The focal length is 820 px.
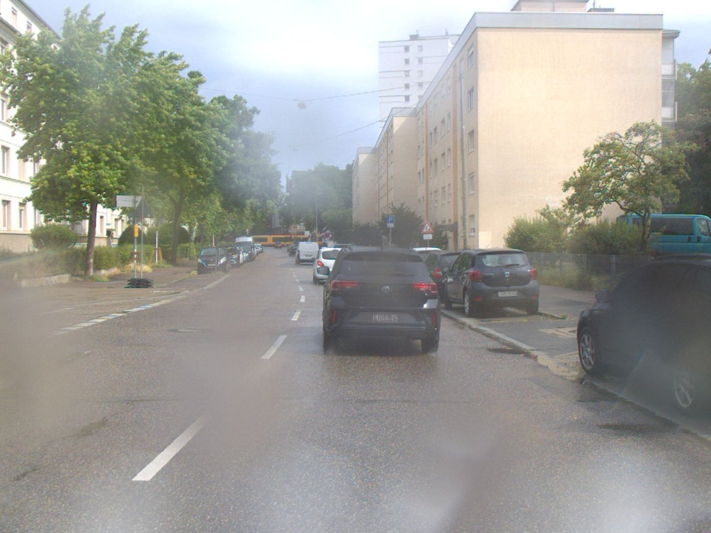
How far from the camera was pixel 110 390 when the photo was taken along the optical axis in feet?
29.3

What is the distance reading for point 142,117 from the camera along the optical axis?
1350 inches

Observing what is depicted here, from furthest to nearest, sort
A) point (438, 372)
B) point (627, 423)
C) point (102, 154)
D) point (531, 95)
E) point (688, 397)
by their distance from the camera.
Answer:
point (531, 95) > point (102, 154) > point (438, 372) > point (688, 397) > point (627, 423)

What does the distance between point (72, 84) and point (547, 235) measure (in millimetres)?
21562

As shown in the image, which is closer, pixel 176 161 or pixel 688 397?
pixel 688 397

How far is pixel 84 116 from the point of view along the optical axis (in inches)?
1297

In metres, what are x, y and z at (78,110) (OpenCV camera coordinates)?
(-11.12, -5.96, 33.13)

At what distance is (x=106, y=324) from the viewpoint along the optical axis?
16.1 meters

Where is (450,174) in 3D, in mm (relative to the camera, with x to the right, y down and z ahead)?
(7674, -7122, 65616)

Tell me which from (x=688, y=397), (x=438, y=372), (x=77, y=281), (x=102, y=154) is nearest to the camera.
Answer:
(x=688, y=397)

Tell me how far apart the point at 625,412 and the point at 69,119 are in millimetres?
33363

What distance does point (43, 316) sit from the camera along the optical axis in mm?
18039

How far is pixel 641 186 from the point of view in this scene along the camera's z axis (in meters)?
24.6

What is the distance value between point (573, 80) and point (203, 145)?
28.9 m

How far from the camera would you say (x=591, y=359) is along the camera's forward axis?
10.4 metres

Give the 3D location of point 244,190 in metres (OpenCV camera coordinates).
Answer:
(-7.88, -5.13, 58.30)

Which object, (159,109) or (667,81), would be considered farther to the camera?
(667,81)

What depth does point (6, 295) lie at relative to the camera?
28325 millimetres

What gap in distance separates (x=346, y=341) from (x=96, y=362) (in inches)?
132

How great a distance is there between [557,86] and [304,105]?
61.3ft

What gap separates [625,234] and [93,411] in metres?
25.2

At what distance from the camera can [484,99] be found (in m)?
53.4

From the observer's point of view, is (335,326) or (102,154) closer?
(335,326)
